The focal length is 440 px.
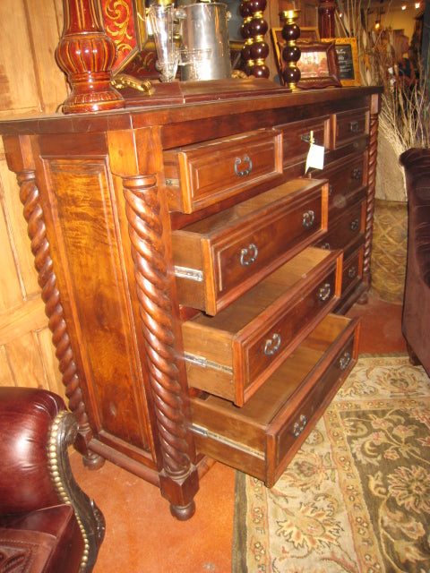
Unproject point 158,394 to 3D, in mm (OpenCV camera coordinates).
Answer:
(-163, 308, 1264)

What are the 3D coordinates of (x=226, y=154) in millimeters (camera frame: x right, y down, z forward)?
(30, -359, 1202)

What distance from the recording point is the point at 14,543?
91 cm

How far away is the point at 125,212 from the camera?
43.1 inches

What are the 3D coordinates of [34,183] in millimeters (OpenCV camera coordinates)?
(-516, -293, 1265)

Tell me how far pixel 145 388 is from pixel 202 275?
42cm

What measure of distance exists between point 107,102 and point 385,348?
186cm

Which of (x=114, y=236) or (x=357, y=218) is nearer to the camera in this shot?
(x=114, y=236)

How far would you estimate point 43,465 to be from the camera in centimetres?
100

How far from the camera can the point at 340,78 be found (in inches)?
99.1

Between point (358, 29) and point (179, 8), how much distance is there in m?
1.63

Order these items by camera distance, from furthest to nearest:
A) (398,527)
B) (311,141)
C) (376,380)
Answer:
(376,380) → (311,141) → (398,527)

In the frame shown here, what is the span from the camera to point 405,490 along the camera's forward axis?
1505 mm

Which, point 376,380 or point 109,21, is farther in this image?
point 376,380

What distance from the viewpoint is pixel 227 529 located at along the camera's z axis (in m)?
1.41

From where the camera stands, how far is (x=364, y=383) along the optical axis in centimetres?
206

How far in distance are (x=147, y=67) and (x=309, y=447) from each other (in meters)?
1.55

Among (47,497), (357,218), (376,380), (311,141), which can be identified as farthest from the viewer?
(357,218)

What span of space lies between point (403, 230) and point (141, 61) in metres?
1.78

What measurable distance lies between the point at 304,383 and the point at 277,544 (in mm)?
493

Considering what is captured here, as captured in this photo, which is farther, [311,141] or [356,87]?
[356,87]

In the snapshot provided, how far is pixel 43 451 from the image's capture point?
1004mm

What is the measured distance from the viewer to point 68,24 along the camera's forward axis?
3.61 ft
